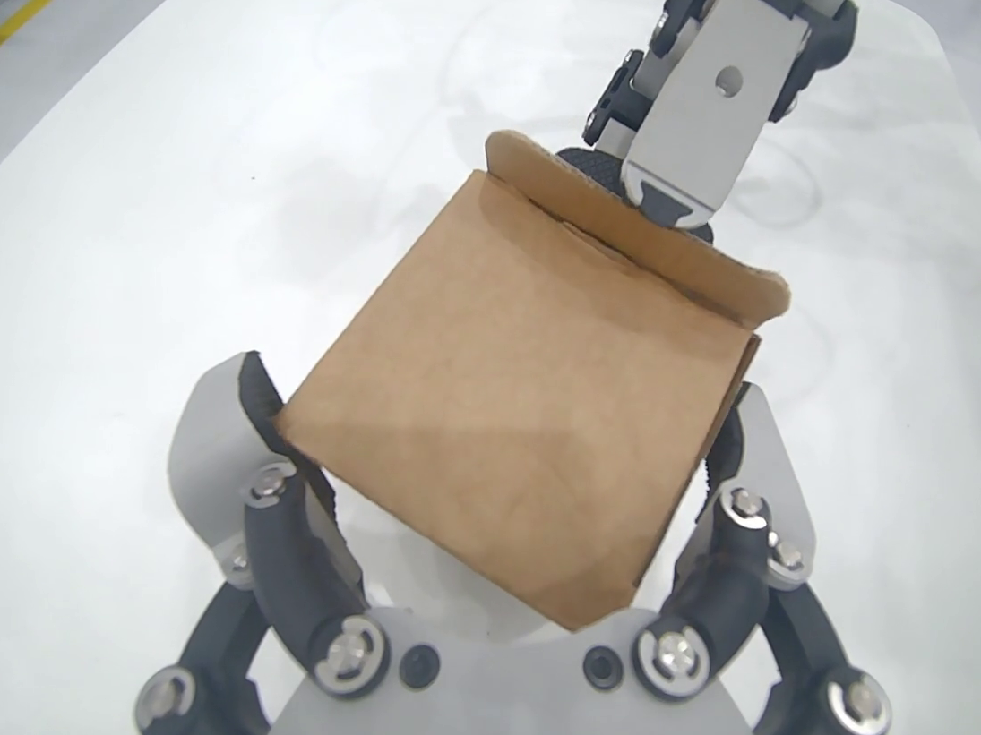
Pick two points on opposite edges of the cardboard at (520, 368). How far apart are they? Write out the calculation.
True size ≈ 8.5 cm
Edge pixels: (378, 290), (696, 465)
Size in pixels = √((696 − 378)² + (465 − 290)²) = 363 px
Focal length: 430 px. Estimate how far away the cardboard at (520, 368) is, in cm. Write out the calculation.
Distance = focal length × true size ÷ size in pixels = 430 × 8.5 ÷ 363 = 10.1 cm
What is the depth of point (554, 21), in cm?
28.7
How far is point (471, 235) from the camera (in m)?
0.108
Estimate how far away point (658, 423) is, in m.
0.097
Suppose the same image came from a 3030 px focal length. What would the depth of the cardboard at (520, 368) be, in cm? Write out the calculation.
Distance = focal length × true size ÷ size in pixels = 3030 × 8.5 ÷ 363 = 71.0 cm
